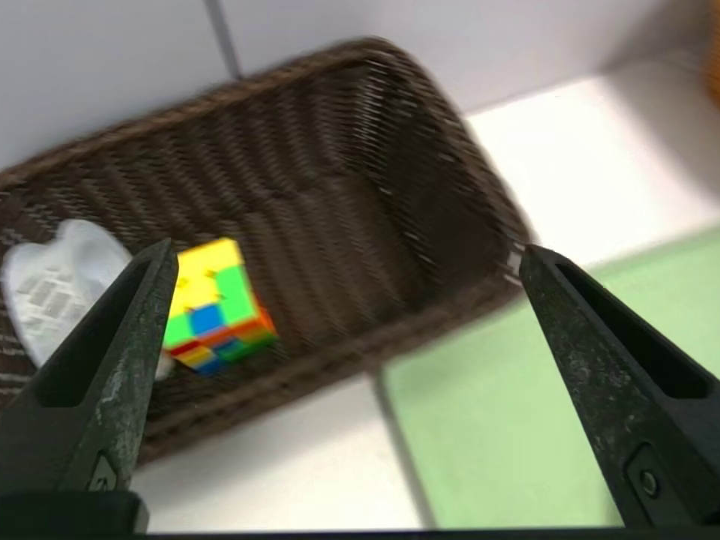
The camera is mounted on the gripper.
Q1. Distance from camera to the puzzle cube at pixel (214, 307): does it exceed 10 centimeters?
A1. Yes.

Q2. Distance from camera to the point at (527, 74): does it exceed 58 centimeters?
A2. No.

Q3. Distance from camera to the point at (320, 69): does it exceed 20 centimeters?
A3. Yes.

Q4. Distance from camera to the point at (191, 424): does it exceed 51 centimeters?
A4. No.

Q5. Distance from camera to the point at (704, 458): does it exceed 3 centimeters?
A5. Yes.

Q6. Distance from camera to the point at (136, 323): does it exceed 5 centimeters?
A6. Yes.

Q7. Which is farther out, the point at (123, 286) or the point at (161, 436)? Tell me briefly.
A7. The point at (161, 436), by depth.

